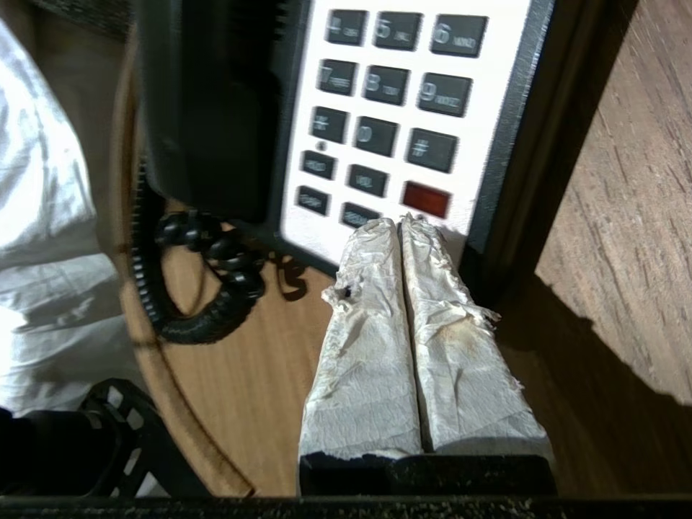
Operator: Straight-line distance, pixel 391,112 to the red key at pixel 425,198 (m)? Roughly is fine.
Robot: That's roughly 0.03m.
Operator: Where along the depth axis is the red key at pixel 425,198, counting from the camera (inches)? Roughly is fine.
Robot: Approximately 5in.
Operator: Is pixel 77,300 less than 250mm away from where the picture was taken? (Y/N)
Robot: N
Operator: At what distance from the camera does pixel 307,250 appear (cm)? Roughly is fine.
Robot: Looks like 17cm.
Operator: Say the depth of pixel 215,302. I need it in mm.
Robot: Around 228mm.
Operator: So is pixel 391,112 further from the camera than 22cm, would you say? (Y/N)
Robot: N
